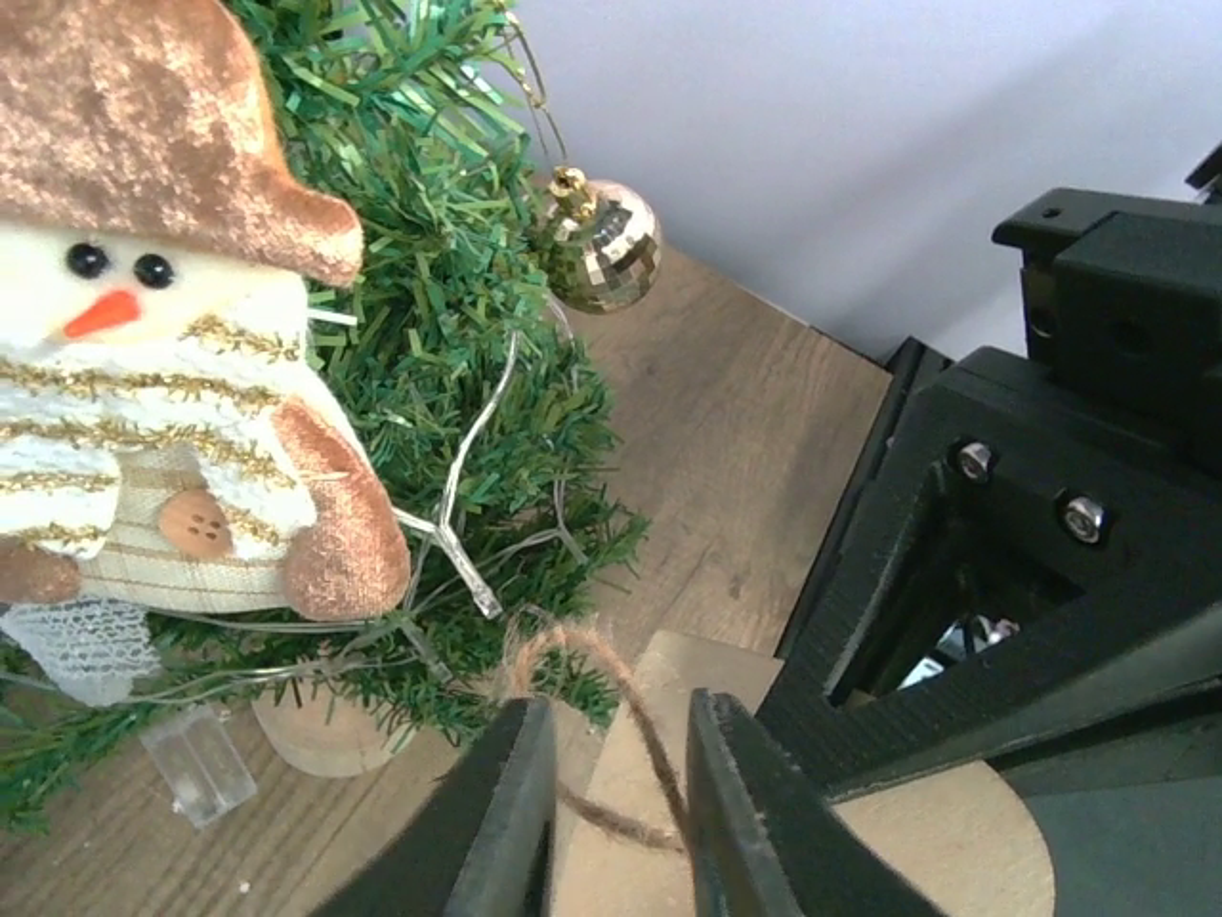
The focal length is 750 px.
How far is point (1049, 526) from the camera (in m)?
0.12
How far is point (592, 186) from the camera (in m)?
0.22
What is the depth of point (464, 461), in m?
0.20
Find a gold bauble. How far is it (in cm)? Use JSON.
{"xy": [600, 230], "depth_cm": 21.5}
